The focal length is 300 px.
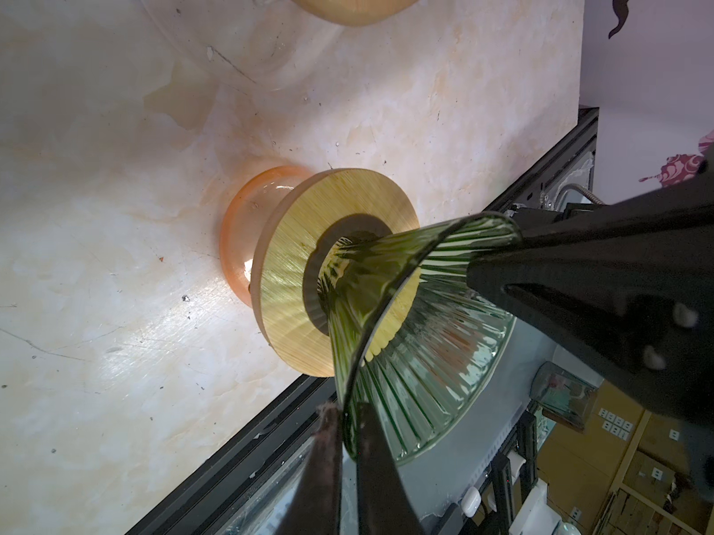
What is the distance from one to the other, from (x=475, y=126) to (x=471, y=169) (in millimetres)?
45

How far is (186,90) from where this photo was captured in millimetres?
167

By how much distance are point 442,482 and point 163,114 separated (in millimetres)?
597

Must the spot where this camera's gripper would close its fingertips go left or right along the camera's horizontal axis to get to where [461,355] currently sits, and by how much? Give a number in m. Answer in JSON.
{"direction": "right", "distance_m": 0.055}

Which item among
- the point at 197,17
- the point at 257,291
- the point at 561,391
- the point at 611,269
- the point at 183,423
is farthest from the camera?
the point at 561,391

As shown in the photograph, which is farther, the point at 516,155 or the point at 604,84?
the point at 604,84

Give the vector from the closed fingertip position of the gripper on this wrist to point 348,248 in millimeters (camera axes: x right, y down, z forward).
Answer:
(0, -56, 50)

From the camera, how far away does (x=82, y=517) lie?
19.4 cm

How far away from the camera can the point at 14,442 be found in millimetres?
162

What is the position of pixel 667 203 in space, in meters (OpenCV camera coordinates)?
(0.099, -0.019, 0.098)

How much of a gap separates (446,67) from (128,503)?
0.426m

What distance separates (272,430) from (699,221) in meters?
0.294

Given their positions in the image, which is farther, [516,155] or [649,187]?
[649,187]

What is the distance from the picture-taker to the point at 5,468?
16.3 cm

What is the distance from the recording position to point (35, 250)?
0.147 metres

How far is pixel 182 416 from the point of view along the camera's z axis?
217mm

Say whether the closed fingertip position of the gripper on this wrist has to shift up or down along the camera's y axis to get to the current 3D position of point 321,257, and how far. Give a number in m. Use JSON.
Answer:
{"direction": "up", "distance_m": 0.052}

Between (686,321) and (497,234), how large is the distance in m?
0.055

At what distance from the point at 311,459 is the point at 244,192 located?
170mm

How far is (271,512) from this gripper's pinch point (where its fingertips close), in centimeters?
26.8

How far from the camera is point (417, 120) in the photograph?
0.284m

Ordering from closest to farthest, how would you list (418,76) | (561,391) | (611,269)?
(611,269)
(418,76)
(561,391)

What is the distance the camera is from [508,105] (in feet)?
1.212

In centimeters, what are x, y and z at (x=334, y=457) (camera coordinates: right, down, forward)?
(-0.5, 4.2, 7.2)

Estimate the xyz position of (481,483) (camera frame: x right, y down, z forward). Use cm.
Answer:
(24.7, 40.3, 62.5)

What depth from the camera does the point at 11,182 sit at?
13.5 cm

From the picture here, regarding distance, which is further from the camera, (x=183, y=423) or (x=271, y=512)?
(x=271, y=512)
